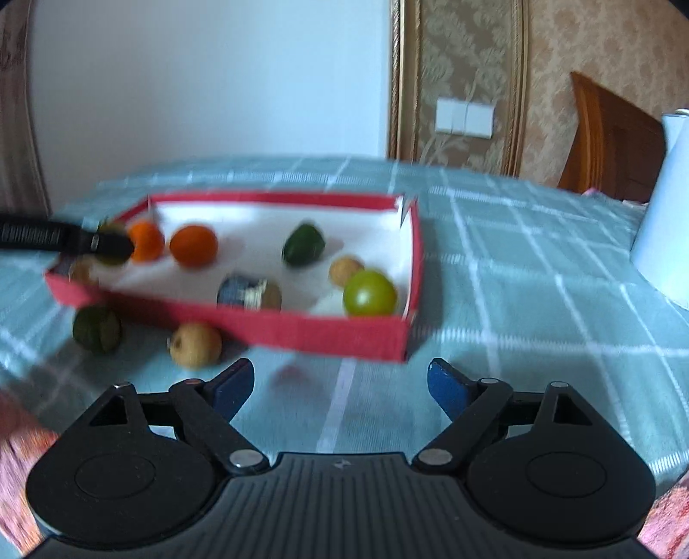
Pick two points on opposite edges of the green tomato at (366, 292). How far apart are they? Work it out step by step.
Physical size ~ 3.2 cm
Edges: (343, 292), (396, 292)
Size in the image = 396 - 343 = 53 px
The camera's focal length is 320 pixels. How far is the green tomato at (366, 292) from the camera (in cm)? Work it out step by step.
Depth = focal length * physical size / size in the image = 320 * 3.2 / 53 = 19.3 cm
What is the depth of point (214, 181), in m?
0.492
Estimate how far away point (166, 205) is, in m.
0.342
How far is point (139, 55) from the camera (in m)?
0.612
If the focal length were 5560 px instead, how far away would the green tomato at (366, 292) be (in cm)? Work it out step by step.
Depth = focal length * physical size / size in the image = 5560 * 3.2 / 53 = 335.7 cm
